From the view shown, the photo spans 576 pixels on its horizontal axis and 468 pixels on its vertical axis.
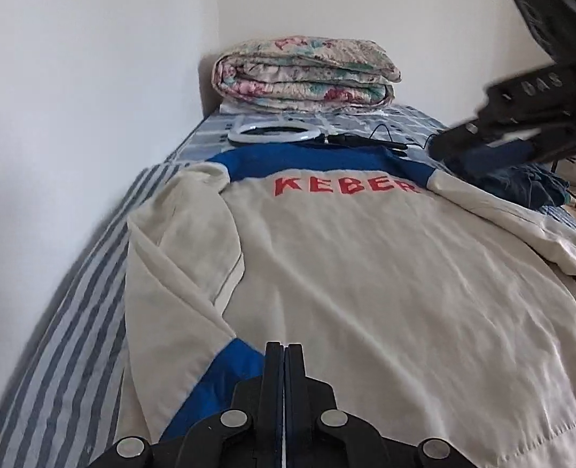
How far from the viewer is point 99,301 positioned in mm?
318

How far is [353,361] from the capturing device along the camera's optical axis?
0.26 meters

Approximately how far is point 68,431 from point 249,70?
1.22m

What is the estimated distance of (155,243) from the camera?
0.38 m

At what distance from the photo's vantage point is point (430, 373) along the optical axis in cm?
24.6

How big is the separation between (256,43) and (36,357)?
1.22 m

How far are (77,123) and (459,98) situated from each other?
6.501ft

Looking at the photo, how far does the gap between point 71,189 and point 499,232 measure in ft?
2.15

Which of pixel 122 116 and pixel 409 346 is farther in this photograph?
pixel 122 116

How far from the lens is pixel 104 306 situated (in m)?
0.31

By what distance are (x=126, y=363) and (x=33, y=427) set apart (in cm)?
11.4

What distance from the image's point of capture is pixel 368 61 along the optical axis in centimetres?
111.6

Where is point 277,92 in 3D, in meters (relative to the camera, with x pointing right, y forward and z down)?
(-0.039, 1.188, -0.550)

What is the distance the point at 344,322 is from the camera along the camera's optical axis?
0.29 meters

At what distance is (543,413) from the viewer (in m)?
0.18

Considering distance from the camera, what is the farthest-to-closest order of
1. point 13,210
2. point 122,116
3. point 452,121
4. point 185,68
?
point 452,121
point 185,68
point 122,116
point 13,210

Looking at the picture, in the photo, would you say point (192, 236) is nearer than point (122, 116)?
Yes

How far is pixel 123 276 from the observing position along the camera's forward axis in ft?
1.16

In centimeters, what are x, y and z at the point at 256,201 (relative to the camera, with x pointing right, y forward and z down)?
(-4.9, 50.8, -5.2)

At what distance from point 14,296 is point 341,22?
5.849 feet

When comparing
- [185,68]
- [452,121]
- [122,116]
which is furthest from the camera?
[452,121]

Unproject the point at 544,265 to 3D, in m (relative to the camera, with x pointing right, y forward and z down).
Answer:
(0.376, 0.371, 0.033)

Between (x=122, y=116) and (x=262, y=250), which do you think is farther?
(x=122, y=116)
